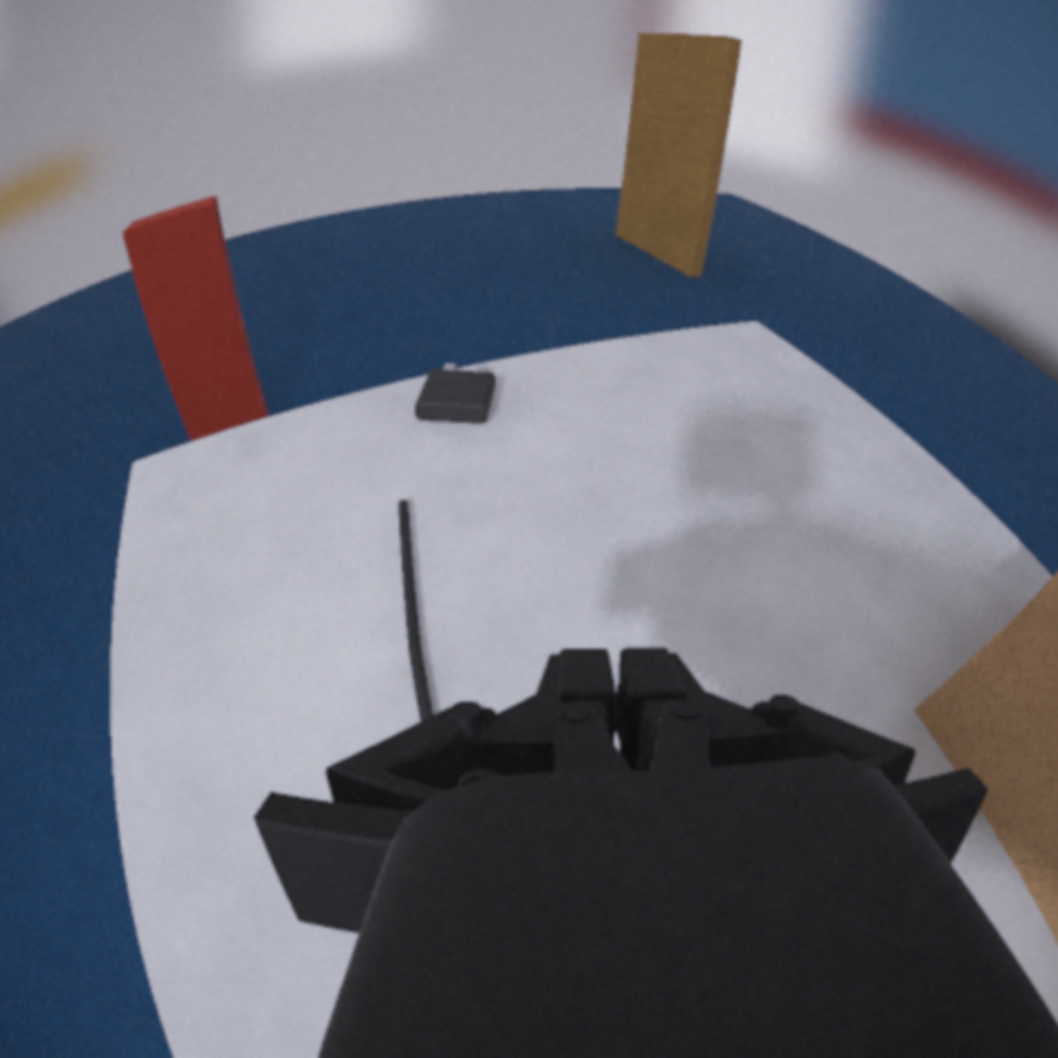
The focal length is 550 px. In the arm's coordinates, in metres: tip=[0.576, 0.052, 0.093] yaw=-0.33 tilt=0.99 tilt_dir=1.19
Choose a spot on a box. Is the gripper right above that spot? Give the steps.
Box: at (1056, 787)
Spot straight below the gripper: (567, 812)
Offset right in the picture ≈ 0.184 m
Offset up in the picture ≈ -0.029 m, after correcting for the viewing angle (in raw pixels, the point is above the landing spot)
Picture right, in the arm's axes = (cos(yaw), sin(yaw)) = (cos(-0.33), sin(-0.33)) = (0.946, -0.324)
Picture up, in the arm's axes = (-sin(yaw), cos(yaw)) = (0.324, 0.946)
Move = offset right × picture right + offset up × picture up = 0.184 × (0.946, -0.324) + (-0.029) × (0.324, 0.946) = (0.165, -0.087) m
Goal = tip + move = (0.576, 0.052) + (0.165, -0.087) = (0.741, -0.035) m
Distance to move = √(0.165² + (-0.087)²) = 0.187 m
Lined up (within 0.02 m)? 0.187 ≥ 0.02, so no
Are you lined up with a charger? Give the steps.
Charger: at (457, 395)
Spot straight below the gripper: (567, 812)
Offset right in the picture ≈ -0.064 m
Offset up in the picture ≈ 0.225 m
Picture right, in the arm's axes = (cos(yaw), sin(yaw)) = (cos(-0.33), sin(-0.33)) = (0.946, -0.324)
Picture up, in the arm's axes = (-sin(yaw), cos(yaw)) = (0.324, 0.946)
Move = offset right × picture right + offset up × picture up = -0.064 × (0.946, -0.324) + 0.225 × (0.324, 0.946) = (0.012, 0.234) m
Goal = tip + move = (0.576, 0.052) + (0.012, 0.234) = (0.588, 0.286) m
Distance to move = √(0.012² + 0.234²) = 0.234 m
Lined up (within 0.02 m)? 0.234 ≥ 0.02, so no
